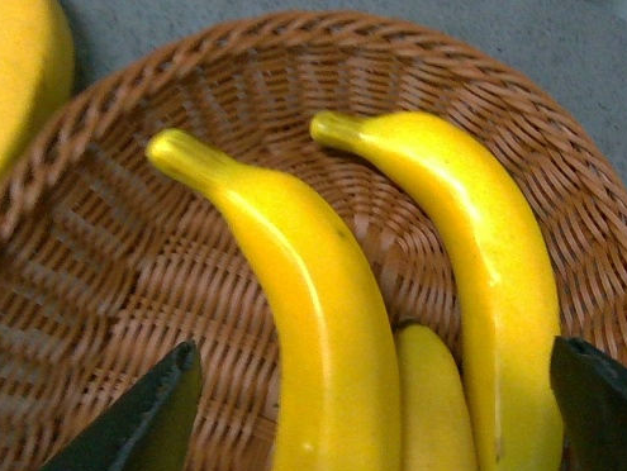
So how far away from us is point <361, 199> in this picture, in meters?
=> Point <361, 199> sits about 0.253 m away.
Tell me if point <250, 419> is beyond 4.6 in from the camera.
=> yep
